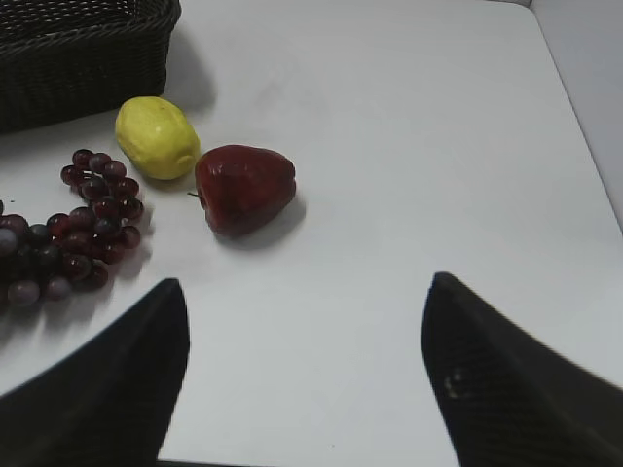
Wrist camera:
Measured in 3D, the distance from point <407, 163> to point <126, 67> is 277 millimeters.
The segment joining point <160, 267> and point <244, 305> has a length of 77 millimeters.
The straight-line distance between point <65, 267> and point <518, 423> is 333 millimeters.
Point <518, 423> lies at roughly 75 millimeters from the camera.
